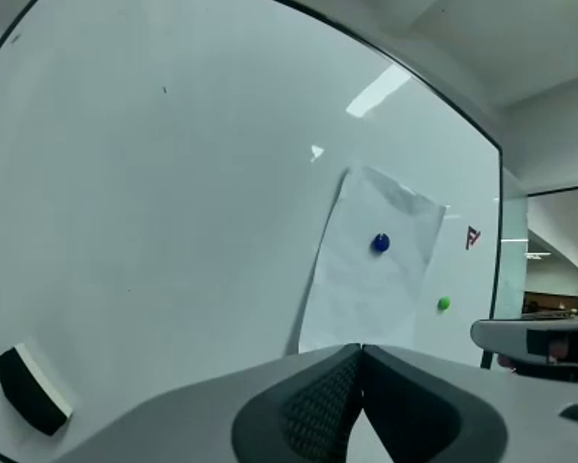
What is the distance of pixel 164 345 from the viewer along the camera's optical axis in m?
0.255

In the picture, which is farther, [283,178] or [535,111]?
[535,111]

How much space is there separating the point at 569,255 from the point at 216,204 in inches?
147.84

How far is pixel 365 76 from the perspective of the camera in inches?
13.52

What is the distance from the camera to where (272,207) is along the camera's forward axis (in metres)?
0.295

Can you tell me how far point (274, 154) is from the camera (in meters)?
0.300

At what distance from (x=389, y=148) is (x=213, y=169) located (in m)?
0.278

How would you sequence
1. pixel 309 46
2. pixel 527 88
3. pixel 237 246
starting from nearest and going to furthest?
pixel 237 246, pixel 309 46, pixel 527 88

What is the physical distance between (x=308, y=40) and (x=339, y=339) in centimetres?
48.5

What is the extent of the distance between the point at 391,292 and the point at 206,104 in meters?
0.386

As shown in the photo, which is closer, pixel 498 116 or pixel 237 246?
pixel 237 246

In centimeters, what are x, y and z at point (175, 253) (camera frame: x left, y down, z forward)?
(13.4, 2.5, 26.6)

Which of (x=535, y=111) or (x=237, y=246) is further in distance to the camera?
(x=535, y=111)

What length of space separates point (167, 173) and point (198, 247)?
0.095 metres

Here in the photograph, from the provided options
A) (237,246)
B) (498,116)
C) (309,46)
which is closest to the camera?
(237,246)

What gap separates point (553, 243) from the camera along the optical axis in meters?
1.486

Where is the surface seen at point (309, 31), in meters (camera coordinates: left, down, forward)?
(-0.011, -0.347, 0.321)

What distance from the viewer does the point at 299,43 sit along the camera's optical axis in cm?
31.6

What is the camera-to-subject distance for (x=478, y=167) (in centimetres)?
41.5

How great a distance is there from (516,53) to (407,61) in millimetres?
1193

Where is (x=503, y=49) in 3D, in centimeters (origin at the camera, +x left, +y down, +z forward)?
(-181.1, -179.9, 109.9)

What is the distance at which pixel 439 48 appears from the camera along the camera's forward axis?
1477mm

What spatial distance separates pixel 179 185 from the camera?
27.2 cm
